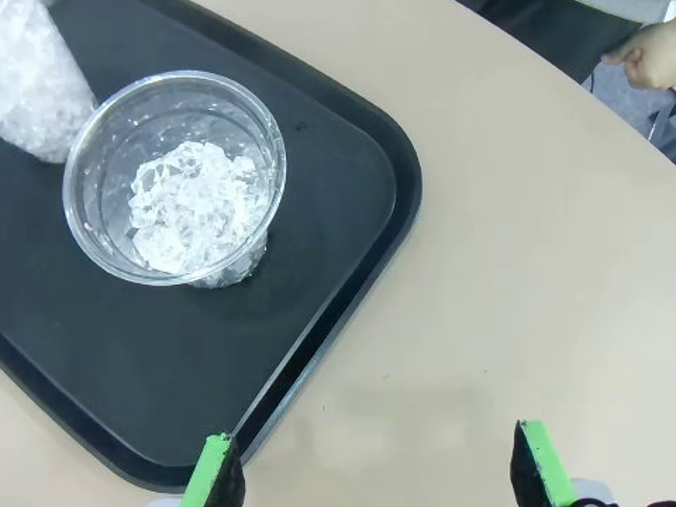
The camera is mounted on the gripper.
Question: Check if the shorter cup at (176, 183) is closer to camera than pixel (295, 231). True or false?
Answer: true

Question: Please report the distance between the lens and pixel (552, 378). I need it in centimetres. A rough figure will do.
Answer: around 29cm

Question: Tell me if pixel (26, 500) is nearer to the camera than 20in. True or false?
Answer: true

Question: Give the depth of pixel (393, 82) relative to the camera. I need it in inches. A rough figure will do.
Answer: around 13in

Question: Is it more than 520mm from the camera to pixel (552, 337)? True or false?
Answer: false

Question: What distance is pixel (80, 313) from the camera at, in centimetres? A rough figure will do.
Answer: around 28cm

